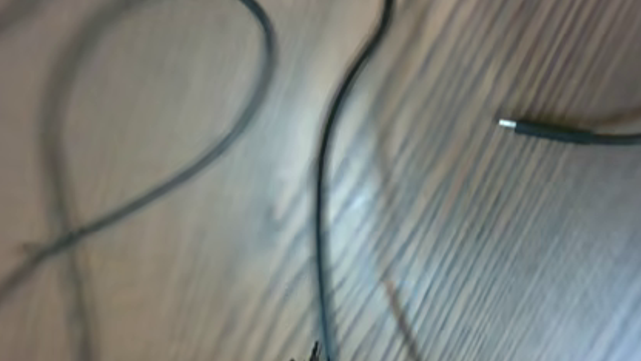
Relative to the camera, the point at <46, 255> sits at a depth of 27.0cm.
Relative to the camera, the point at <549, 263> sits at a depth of 21.9cm.
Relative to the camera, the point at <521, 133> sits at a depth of 21.2cm.
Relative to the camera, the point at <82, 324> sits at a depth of 27.2cm.
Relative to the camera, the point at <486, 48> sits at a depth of 21.2cm.
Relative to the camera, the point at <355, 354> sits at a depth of 24.3cm.
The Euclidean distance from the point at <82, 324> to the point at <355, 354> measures 15.3cm.
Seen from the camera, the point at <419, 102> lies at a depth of 22.0cm.
